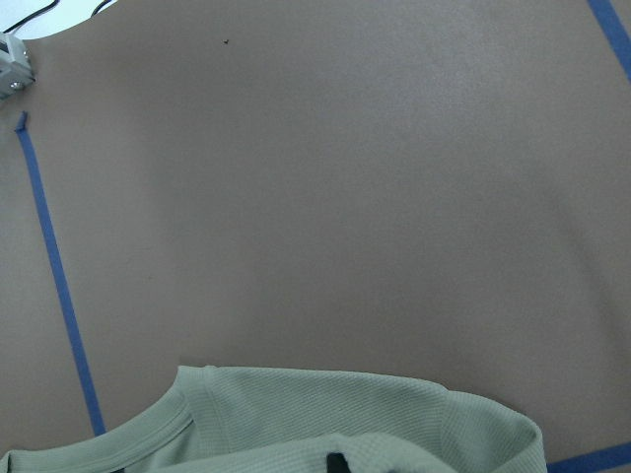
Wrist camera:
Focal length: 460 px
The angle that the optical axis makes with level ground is 73 deg.
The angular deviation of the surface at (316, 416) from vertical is 89 deg.
